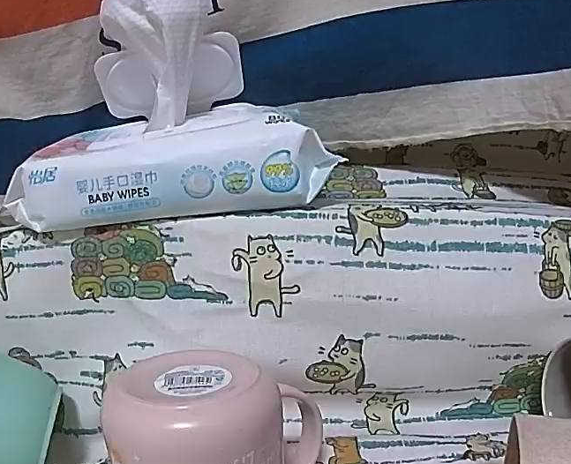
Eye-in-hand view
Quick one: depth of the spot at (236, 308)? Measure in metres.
0.340 meters

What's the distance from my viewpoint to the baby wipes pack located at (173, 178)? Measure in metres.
0.328 meters

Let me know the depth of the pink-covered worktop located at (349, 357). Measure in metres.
not in view

